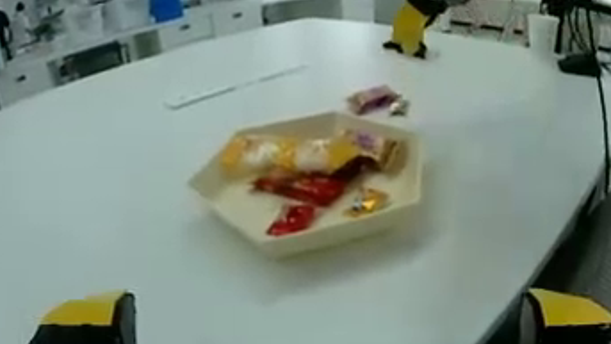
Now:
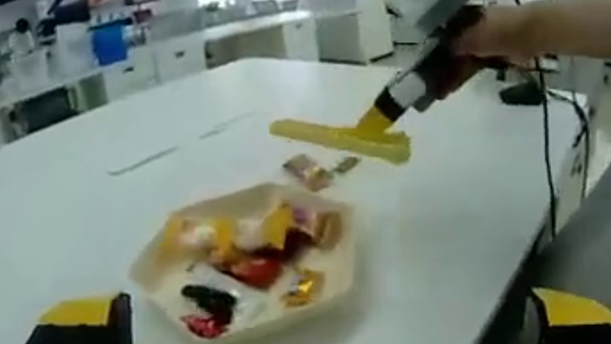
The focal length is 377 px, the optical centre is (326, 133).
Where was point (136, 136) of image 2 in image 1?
[195, 78]
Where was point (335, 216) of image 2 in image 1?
[401, 144]
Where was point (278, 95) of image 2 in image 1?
[339, 49]
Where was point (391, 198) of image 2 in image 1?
[452, 138]
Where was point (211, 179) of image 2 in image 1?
[272, 113]
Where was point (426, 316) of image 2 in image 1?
[488, 241]
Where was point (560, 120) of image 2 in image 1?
out of view
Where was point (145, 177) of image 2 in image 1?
[204, 110]
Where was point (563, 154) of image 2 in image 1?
out of view
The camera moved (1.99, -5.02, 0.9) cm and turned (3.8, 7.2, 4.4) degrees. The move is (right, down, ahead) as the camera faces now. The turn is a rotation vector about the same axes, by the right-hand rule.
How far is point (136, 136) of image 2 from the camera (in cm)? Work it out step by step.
In image 1: (195, 78)
Lens distortion: too large to triangulate
Estimated depth ≈ 73.2 cm
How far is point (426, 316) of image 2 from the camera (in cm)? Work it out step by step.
In image 1: (488, 241)
Lens distortion: too large to triangulate
Estimated depth ≈ 26.0 cm
